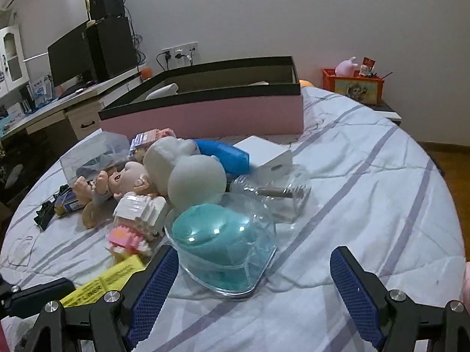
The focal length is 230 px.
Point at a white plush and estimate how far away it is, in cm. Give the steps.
Location: (197, 181)
Edges: (168, 187), (225, 174)
Size in pixels = √((225 - 168)² + (187 - 174)²) = 58 px
Actual size ≈ 4.2 cm
Distance from the camera = focal length × actual size / size in pixels = 230 × 4.2 / 58 = 16.7 cm
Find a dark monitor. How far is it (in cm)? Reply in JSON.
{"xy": [75, 60], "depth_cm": 104.9}
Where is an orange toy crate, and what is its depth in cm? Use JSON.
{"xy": [365, 90], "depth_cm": 107.1}
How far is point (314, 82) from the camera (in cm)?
127.6
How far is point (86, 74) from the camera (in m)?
1.18
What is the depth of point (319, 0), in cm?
94.6
